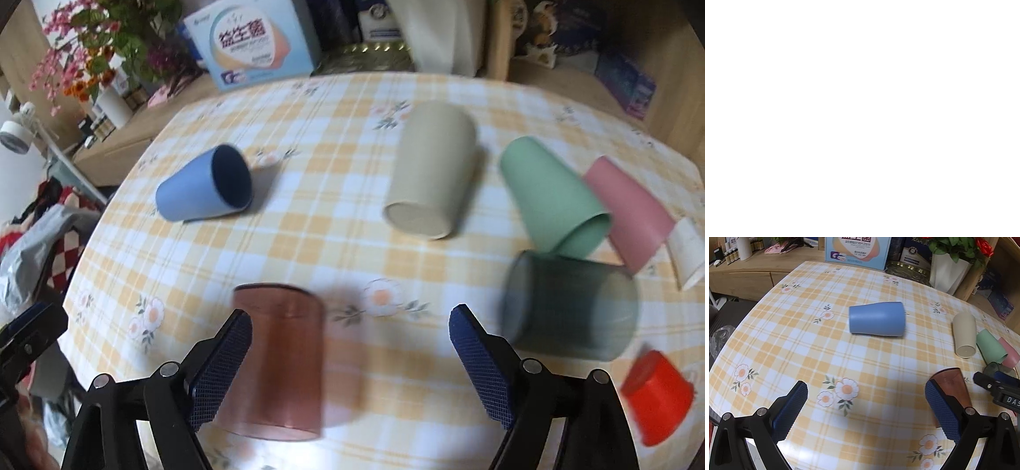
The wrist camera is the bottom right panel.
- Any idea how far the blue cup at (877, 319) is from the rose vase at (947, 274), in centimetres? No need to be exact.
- 41 centimetres
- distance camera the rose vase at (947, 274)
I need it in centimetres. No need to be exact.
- 45 centimetres
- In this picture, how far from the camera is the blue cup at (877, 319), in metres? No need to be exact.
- 0.27 metres
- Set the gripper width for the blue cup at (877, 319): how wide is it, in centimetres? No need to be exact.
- 6 centimetres
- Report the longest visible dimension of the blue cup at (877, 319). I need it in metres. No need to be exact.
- 0.11 metres
